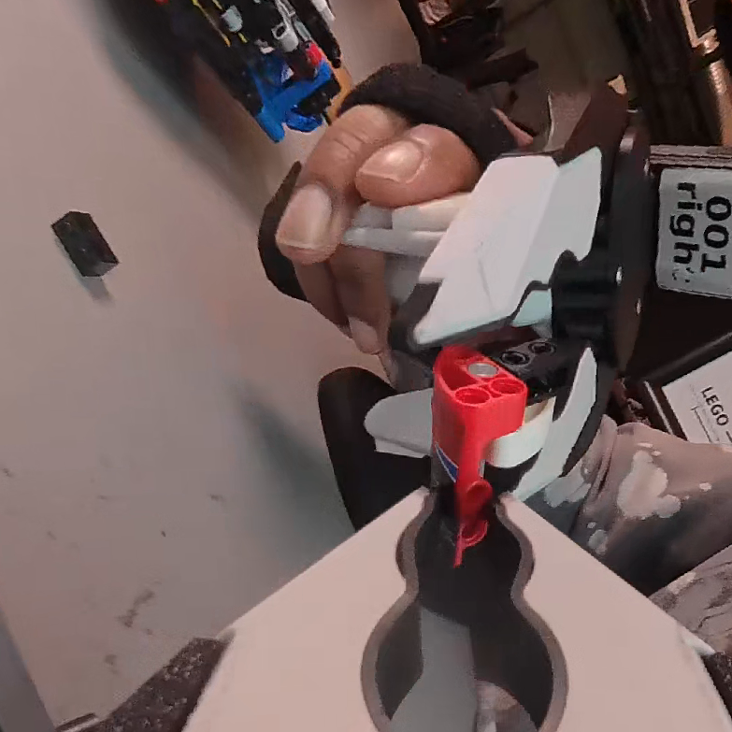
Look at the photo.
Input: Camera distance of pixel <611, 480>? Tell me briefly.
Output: It's about 17.3 inches away.
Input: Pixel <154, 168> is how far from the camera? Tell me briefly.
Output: It's 13.5 inches away.
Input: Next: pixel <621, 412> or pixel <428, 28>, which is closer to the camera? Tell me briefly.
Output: It's pixel <621, 412>.
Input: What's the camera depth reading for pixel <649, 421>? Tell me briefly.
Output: Around 29.6 inches.
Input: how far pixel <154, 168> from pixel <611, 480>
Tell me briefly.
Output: I get 11.2 inches.
